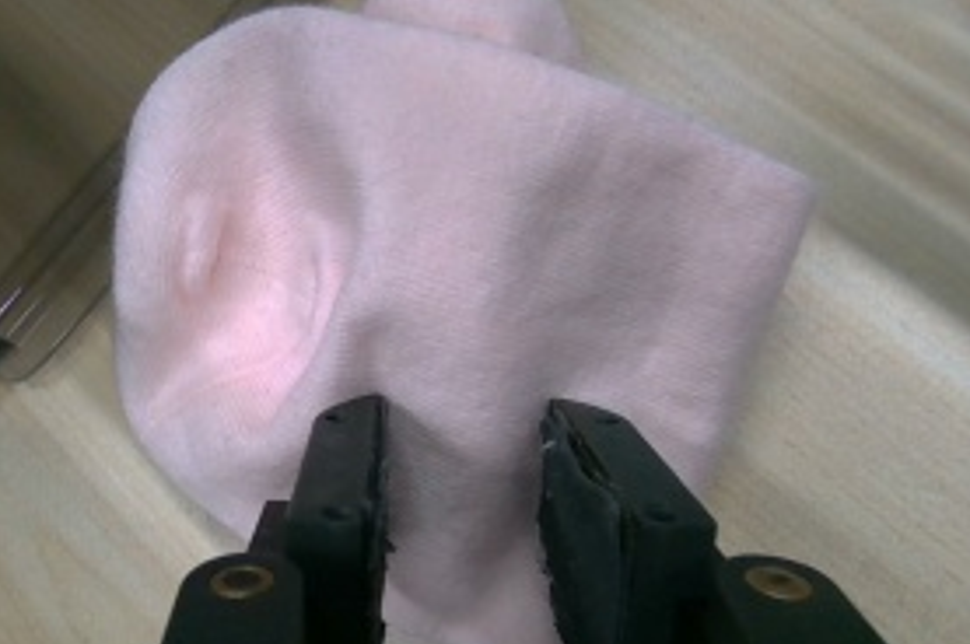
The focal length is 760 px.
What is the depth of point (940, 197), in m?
0.114
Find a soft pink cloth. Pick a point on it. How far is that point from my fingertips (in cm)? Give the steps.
Where the fingertips would meet: pixel (458, 460), depth ≈ 11.2 cm
Soft pink cloth: pixel (432, 229), depth ≈ 8.1 cm
Ahead = object depth − fingertip depth = 8.1 − 11.2 = -3.1 cm
Right of the fingertips ≈ -0.5 cm
Down from the fingertips ≈ -2.6 cm
Total distance = √(ahead² + right² + down²) = √((-3.1)² + (-0.5)² + (-2.6)²) = 4.1 cm
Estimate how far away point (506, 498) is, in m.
0.092
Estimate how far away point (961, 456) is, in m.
0.109
